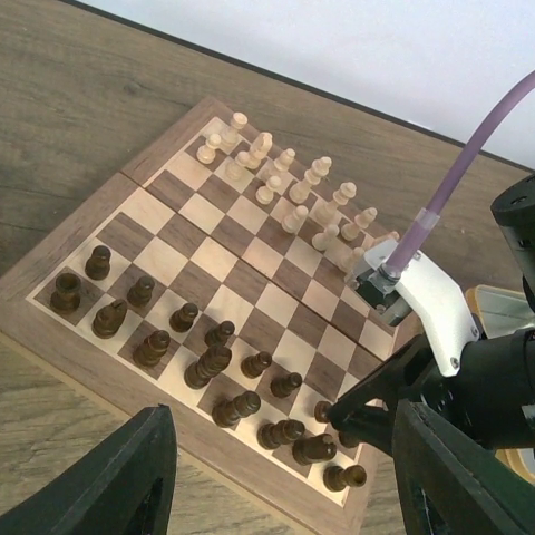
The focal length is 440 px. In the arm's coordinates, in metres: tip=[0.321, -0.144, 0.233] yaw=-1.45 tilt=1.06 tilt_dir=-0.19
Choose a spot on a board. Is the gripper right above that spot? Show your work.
Board: pixel (185, 225)
Going straight down, the gripper lands at: (116, 497)
Gap right in the picture ≈ 0.014 m
Gap up in the picture ≈ 0.190 m
Picture right, in the arm's axes = (cos(yaw), sin(yaw)) = (cos(-1.45), sin(-1.45)) = (0.121, -0.993)
Picture up, in the arm's axes = (-sin(yaw), cos(yaw)) = (0.993, 0.121)
Move = gap right · picture right + gap up · picture up = 0.014 · (0.121, -0.993) + 0.190 · (0.993, 0.121) = (0.190, 0.009) m
Target = tip + move = (0.321, -0.144) + (0.190, 0.009) = (0.511, -0.135) m
Length of the move = √(0.190² + 0.009²) = 0.190 m
Lined up (within 0.02 m)? 0.190 ≥ 0.02, so no
